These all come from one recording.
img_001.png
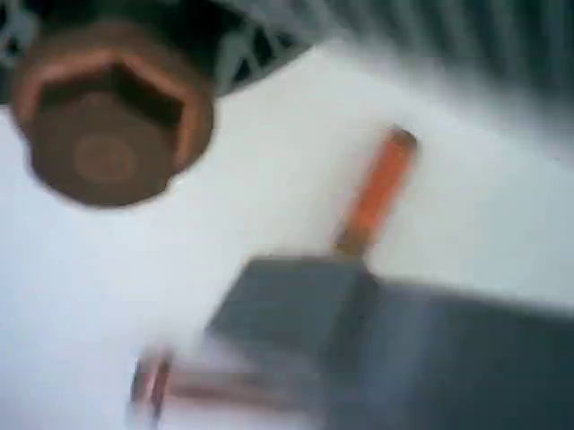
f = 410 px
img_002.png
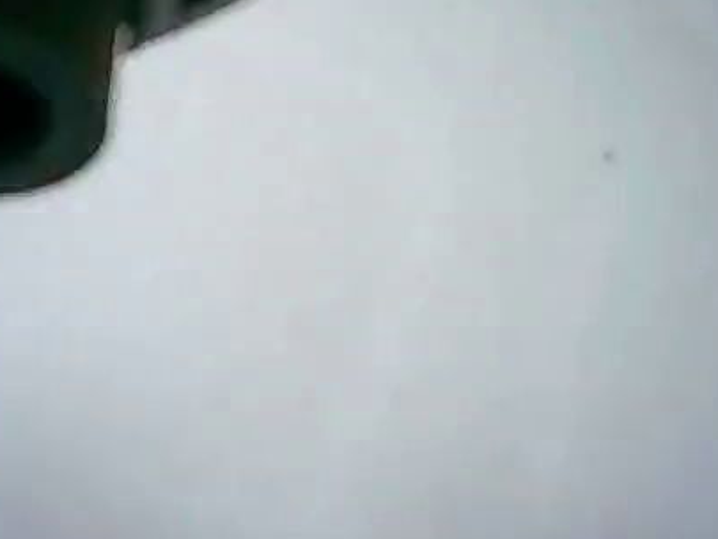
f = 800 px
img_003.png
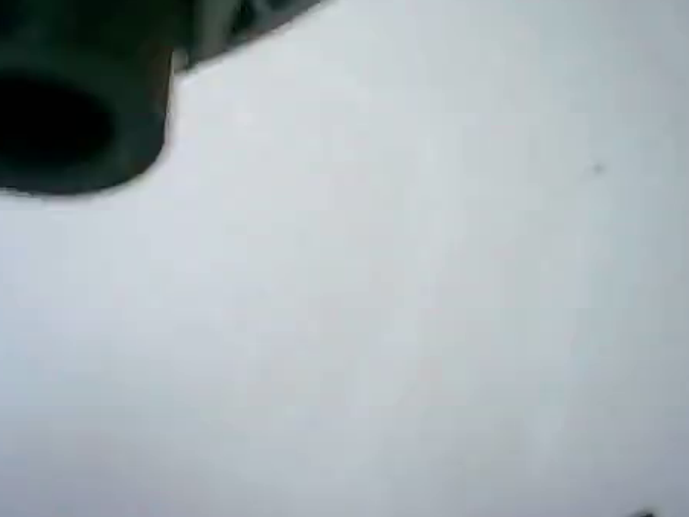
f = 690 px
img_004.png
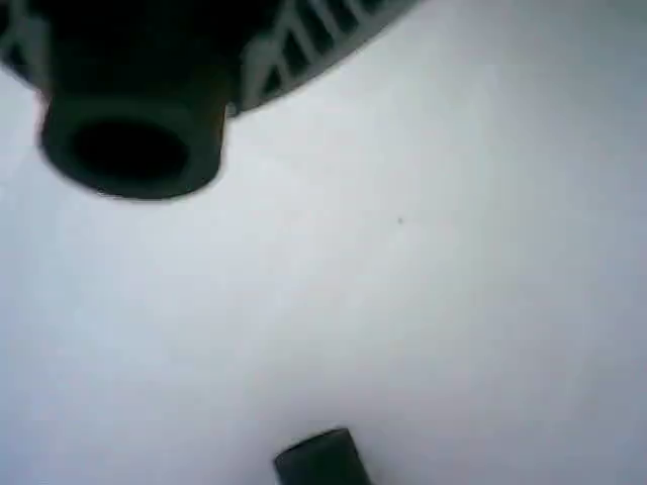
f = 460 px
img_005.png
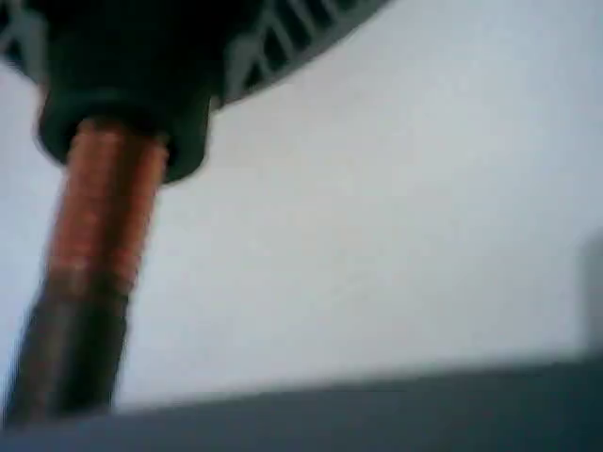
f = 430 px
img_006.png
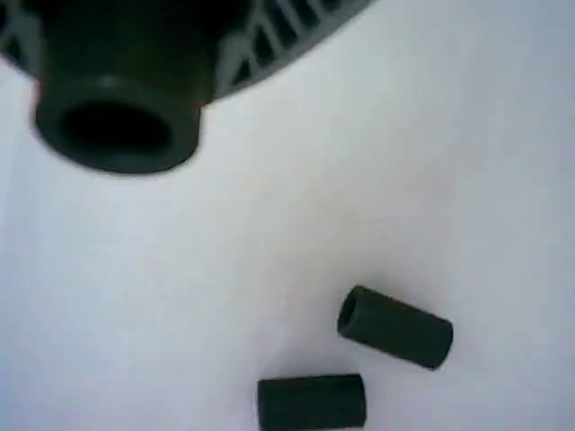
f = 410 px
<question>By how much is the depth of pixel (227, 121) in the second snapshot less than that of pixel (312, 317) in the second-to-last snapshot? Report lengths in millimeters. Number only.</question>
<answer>46</answer>
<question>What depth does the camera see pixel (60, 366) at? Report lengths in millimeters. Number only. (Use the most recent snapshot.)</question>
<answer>279</answer>
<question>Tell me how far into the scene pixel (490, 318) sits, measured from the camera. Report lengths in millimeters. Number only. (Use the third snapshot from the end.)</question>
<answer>269</answer>
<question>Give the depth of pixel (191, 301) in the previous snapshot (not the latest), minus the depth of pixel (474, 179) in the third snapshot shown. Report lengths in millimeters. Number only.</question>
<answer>35</answer>
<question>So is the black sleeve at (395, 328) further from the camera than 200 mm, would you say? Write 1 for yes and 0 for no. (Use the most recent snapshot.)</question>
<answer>1</answer>
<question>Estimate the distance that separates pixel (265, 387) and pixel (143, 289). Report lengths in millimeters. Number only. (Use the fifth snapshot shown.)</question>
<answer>79</answer>
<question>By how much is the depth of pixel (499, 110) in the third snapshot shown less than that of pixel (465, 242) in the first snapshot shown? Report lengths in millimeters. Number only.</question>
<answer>108</answer>
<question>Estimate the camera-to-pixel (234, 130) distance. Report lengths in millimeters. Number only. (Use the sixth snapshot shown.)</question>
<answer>323</answer>
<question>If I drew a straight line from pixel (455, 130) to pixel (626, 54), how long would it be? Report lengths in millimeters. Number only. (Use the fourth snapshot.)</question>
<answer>120</answer>
